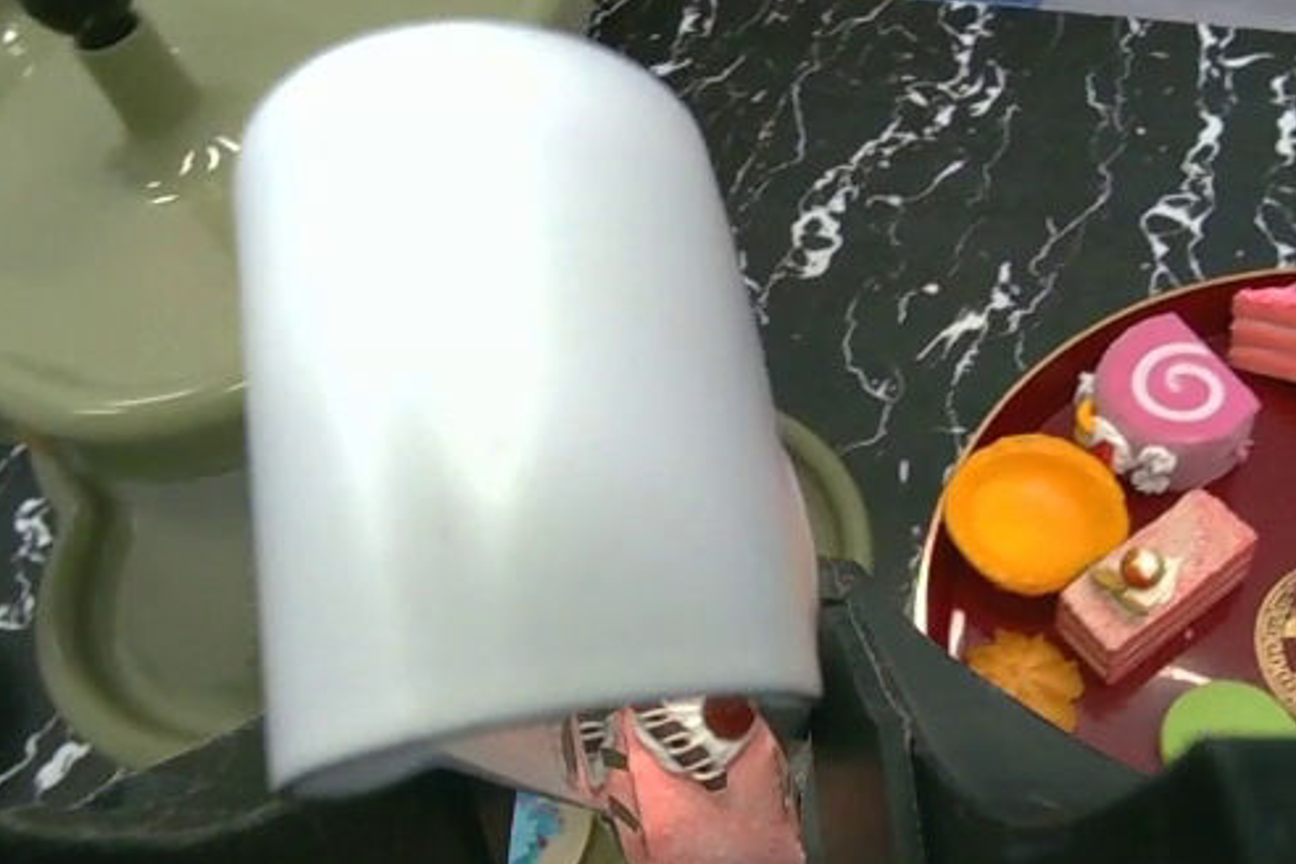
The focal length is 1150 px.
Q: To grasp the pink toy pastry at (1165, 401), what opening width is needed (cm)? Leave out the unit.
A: 6.0
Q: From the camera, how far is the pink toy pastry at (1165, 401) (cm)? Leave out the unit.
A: 41.4
